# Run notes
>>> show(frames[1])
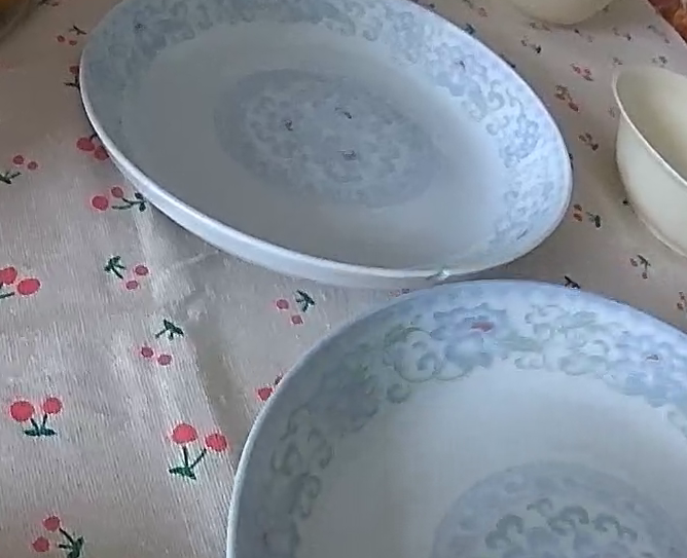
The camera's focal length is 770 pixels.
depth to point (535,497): 182mm
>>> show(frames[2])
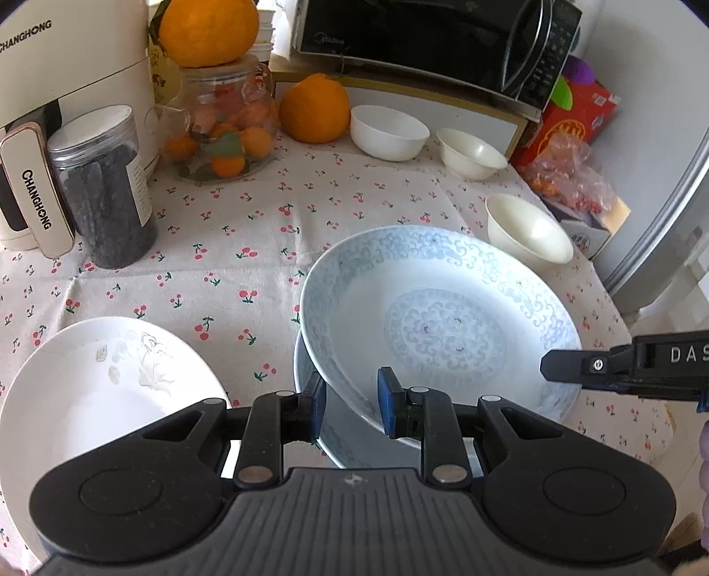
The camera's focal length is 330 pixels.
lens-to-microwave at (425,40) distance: 314mm
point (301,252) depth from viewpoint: 245mm
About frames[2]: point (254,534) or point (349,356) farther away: Point (349,356)
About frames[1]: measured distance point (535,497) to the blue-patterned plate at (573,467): 14mm
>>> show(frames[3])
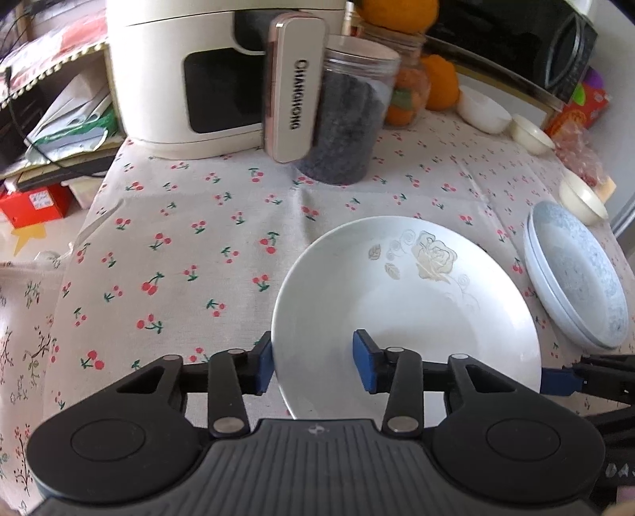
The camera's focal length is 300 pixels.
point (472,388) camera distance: 71mm
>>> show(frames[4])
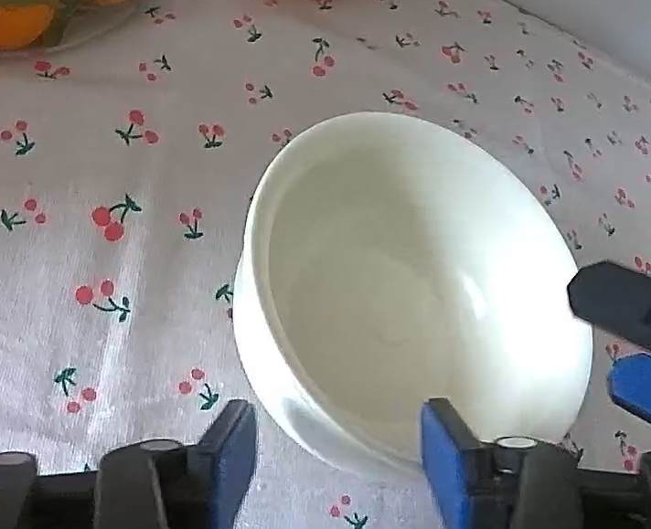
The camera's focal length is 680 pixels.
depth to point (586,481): 91mm
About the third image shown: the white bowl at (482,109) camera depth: 326mm
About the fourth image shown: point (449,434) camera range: 115mm
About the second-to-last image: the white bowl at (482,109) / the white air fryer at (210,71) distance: 365mm
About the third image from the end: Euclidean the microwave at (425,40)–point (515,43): 148mm
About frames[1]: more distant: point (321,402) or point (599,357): Point (599,357)
